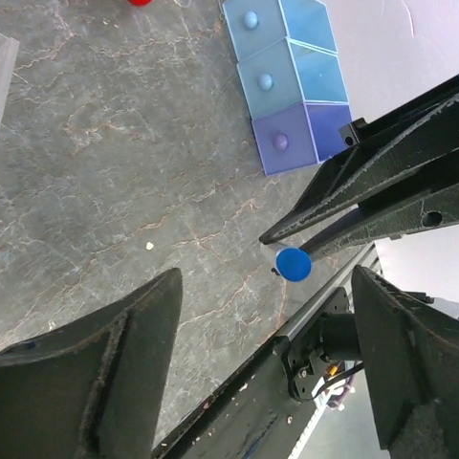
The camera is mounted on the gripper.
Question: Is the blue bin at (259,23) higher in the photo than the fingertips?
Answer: Yes.

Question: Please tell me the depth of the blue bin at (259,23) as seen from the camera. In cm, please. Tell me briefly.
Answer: 44.2 cm, roughly.

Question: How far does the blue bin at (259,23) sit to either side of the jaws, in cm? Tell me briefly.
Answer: From here, 1.0 cm left.

